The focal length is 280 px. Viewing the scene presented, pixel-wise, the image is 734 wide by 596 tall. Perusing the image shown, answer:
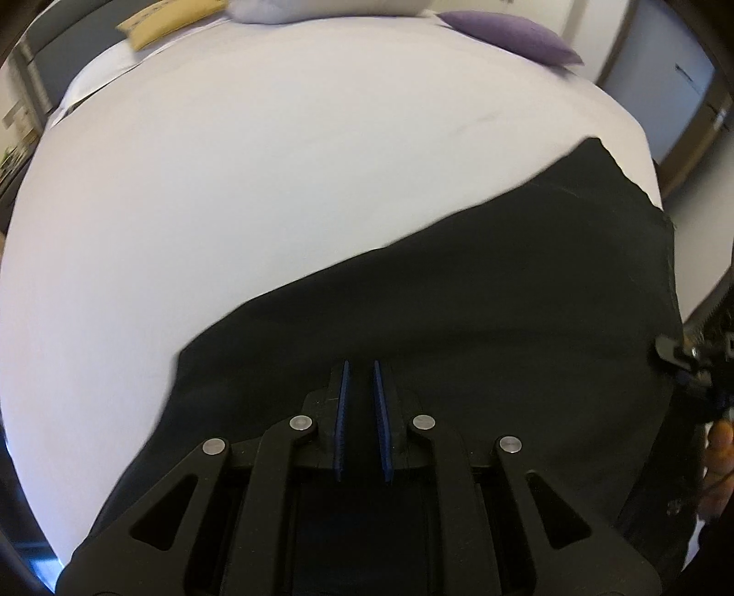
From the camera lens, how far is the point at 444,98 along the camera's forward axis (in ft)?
0.929

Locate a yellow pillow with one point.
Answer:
[169, 18]

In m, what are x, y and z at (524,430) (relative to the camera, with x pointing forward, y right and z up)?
(0.106, 0.077, -0.063)

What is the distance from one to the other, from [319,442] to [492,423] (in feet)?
0.267

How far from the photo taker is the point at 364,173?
208mm

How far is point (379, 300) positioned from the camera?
14.4 centimetres

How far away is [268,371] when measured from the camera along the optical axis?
0.124 m

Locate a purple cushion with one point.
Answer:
(509, 27)

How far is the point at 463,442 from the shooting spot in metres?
0.066

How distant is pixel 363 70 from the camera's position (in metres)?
0.311

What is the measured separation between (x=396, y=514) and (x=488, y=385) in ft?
0.236

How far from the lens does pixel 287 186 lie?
7.84 inches

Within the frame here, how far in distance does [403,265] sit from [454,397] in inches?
3.05

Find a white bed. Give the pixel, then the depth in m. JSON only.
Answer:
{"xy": [229, 183], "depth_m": 0.202}

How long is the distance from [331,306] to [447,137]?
219 mm

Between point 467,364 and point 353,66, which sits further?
point 353,66

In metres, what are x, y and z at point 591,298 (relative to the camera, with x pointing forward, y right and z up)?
(0.145, 0.157, -0.001)

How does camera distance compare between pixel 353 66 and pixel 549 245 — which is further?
pixel 353 66

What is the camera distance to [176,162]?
21.5 centimetres

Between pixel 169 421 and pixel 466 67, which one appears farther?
pixel 466 67
